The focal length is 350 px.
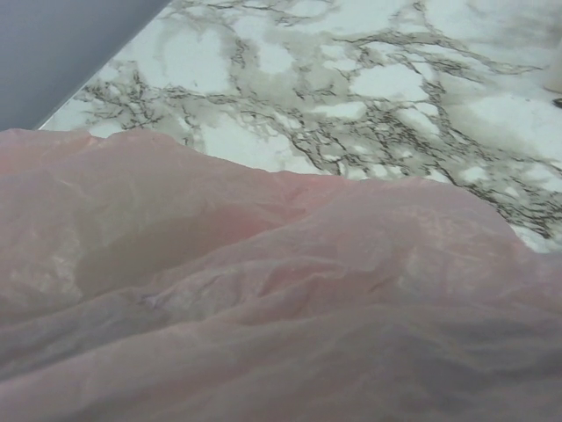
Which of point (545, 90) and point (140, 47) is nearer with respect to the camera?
point (545, 90)

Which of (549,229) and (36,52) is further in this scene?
(36,52)

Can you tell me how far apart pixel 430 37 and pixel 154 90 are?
243mm

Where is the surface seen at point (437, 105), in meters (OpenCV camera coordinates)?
(0.112, -0.078, 0.248)

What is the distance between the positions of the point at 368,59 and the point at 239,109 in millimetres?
113

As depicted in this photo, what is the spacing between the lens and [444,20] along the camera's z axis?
285 mm

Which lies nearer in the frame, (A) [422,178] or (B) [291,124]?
(A) [422,178]

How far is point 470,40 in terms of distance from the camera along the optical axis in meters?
0.270

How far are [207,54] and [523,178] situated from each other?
0.277m

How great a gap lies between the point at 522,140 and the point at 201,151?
0.224 meters

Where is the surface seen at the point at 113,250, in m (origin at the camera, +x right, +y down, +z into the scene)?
(-0.099, 0.022, 0.201)

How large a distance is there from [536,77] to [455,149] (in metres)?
0.086

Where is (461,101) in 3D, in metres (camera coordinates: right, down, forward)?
(0.128, -0.080, 0.245)

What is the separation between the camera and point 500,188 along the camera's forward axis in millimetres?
210

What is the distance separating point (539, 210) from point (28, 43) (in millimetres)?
451

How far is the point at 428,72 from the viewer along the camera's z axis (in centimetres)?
26.3

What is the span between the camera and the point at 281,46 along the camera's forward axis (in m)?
0.308

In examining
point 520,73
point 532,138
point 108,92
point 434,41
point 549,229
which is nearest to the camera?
point 549,229

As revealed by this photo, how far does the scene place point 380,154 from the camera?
23.7 cm

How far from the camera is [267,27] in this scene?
32.4 centimetres

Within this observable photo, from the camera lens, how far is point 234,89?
29.3 cm

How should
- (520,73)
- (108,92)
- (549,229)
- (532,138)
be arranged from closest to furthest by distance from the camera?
(549,229)
(532,138)
(520,73)
(108,92)

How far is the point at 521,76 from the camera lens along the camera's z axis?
9.67 inches
